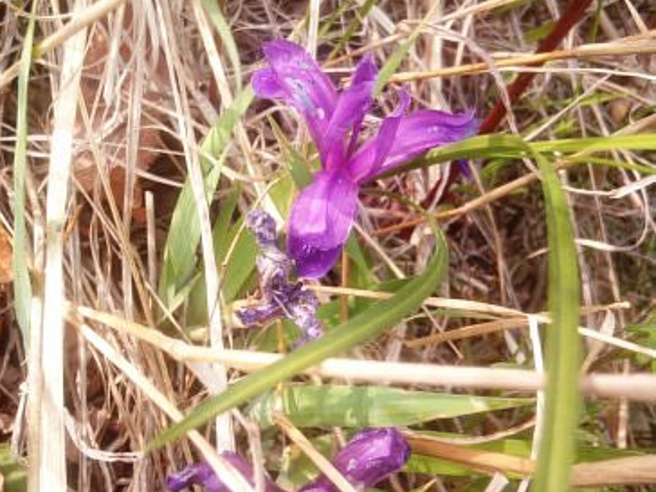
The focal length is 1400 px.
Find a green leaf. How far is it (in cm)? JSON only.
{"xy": [20, 179], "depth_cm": 31.1}
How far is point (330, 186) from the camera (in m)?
0.312
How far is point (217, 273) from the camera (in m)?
0.335
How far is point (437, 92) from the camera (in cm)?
38.7
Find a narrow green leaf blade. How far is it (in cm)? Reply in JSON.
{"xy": [319, 348], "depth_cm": 24.6}
